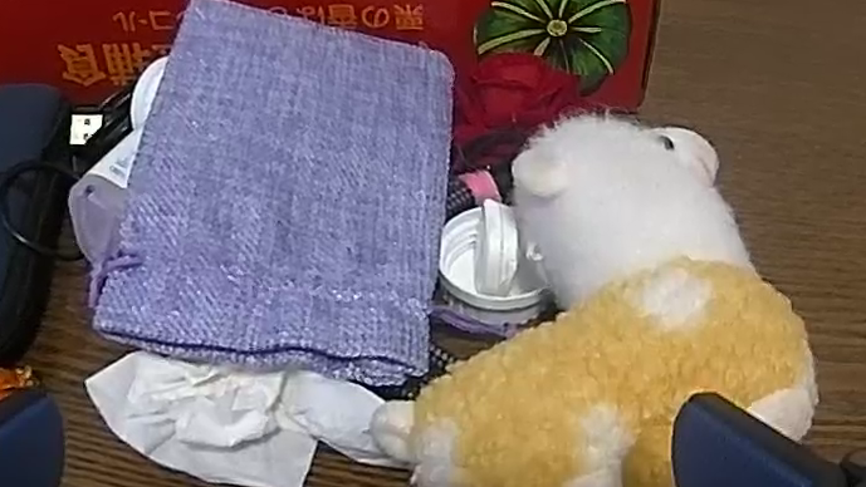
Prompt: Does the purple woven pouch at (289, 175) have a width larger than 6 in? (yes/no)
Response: no

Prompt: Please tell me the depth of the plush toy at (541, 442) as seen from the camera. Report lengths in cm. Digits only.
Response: 19.4

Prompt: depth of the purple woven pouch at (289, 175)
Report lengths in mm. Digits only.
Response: 282

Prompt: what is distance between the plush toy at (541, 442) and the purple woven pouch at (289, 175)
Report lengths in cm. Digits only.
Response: 12.2

